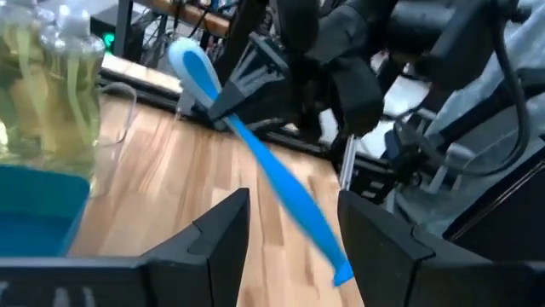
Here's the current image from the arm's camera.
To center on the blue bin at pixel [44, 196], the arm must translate left.
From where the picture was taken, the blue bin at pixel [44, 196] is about 33.5 centimetres away.
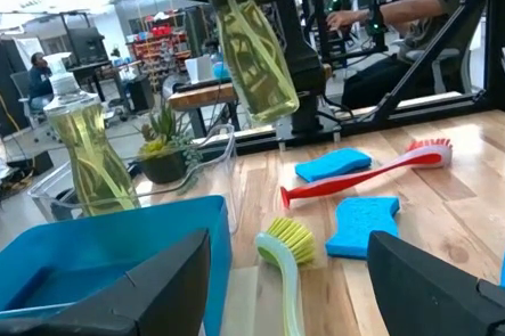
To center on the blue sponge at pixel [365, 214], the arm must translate right.
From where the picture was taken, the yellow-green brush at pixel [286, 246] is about 38.4 centimetres away.
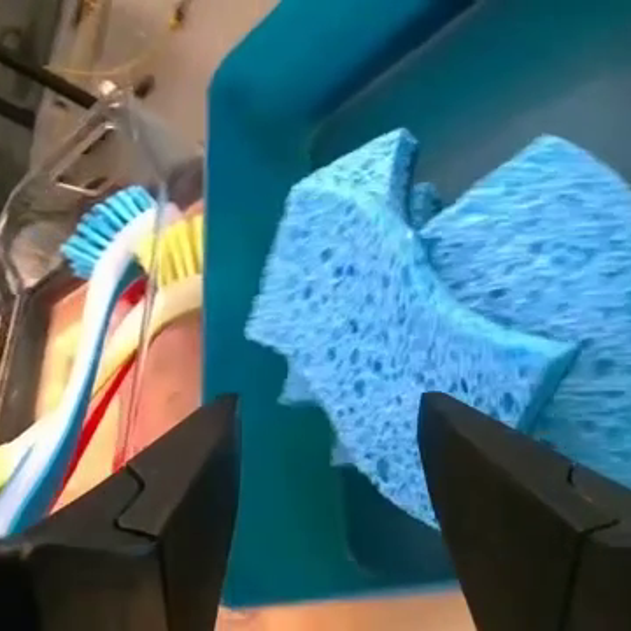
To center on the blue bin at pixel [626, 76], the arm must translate right.
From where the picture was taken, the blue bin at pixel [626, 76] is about 20.4 centimetres away.
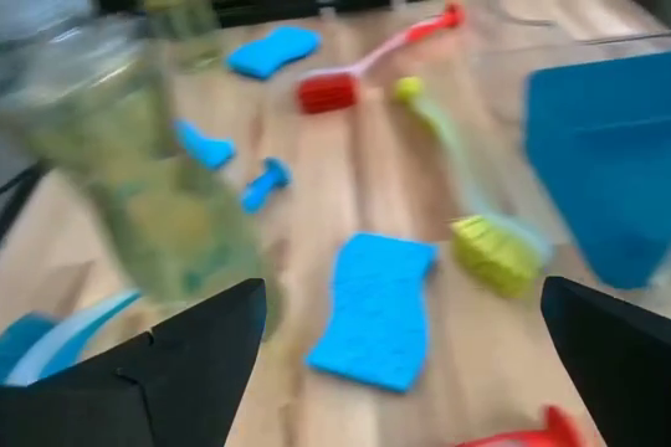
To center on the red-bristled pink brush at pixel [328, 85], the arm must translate left.
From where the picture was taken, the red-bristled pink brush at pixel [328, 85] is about 43.1 centimetres away.
